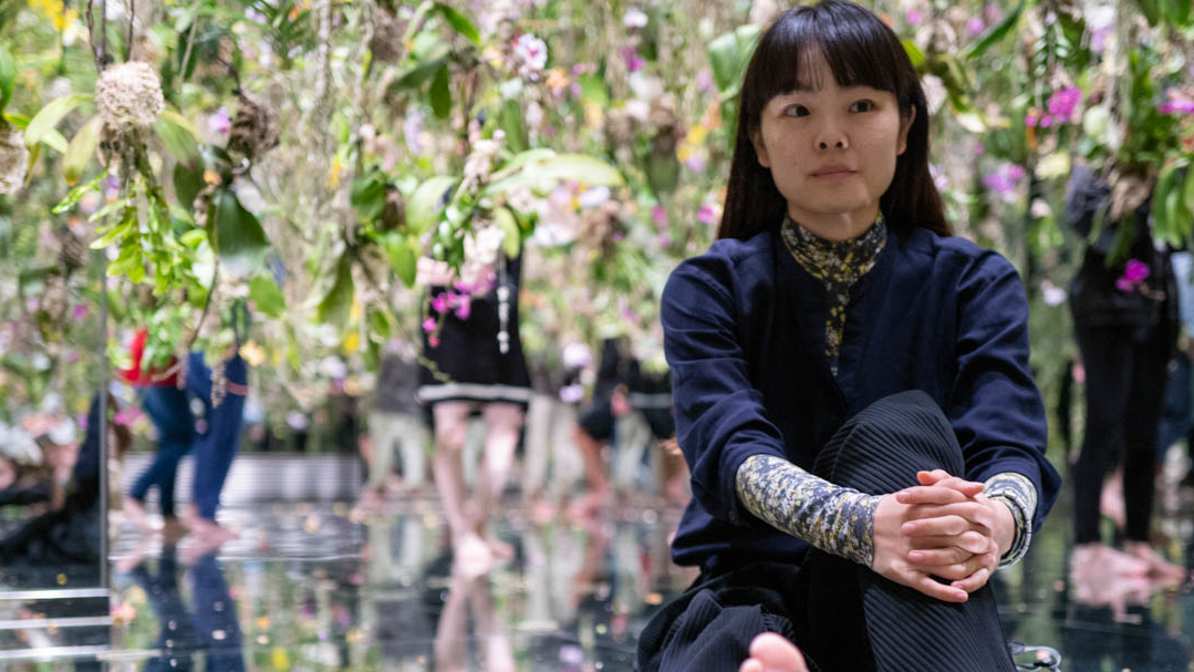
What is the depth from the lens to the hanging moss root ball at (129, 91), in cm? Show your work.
Edge pixels: (129, 61), (128, 129)
Physical size across the line of sight ≈ 8.6 cm
Size in pixels = √((129 − 128)² + (129 − 61)²) = 68 px
Focal length ≈ 1640 px
Distance = focal length × physical size ÷ size in pixels = 1640 × 8.6 ÷ 68 = 207.4 cm
